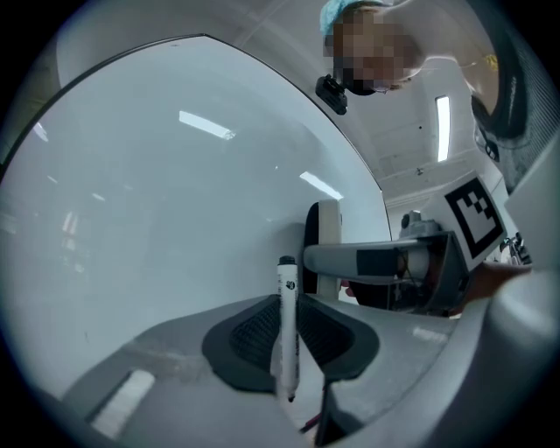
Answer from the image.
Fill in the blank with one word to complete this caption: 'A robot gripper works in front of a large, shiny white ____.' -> whiteboard
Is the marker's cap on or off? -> off, tip exposed
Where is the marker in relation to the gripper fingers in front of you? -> between the gripper fingers
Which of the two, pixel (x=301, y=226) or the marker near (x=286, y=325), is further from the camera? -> pixel (x=301, y=226)
